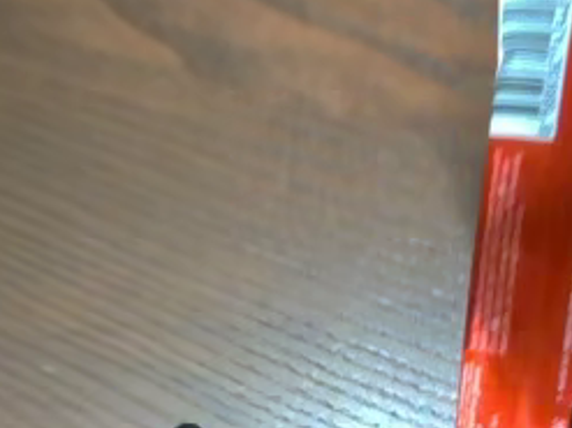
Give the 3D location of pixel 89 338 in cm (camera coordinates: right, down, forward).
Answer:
(-4.9, 3.2, 19.7)

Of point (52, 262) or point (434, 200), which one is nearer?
point (434, 200)

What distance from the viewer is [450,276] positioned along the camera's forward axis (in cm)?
15.8

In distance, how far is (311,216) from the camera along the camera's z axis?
0.17 metres

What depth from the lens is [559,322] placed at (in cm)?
14.5

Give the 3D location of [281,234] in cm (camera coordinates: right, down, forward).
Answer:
(0.0, 0.5, 17.6)

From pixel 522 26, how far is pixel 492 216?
0.04 metres

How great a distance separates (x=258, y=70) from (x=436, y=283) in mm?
66

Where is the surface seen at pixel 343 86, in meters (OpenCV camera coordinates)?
(0.014, -0.029, 0.171)

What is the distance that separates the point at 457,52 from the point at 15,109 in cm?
12.1

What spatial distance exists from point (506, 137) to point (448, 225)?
0.90 inches

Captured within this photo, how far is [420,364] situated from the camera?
6.31 inches

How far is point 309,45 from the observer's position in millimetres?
175

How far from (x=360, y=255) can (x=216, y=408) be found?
51 mm

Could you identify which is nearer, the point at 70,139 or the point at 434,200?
the point at 434,200

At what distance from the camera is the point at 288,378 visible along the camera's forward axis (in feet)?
0.57

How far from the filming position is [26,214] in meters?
0.21

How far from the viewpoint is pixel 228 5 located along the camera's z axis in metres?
0.18

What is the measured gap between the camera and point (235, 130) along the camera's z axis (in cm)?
18.2

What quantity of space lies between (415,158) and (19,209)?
10.9 centimetres
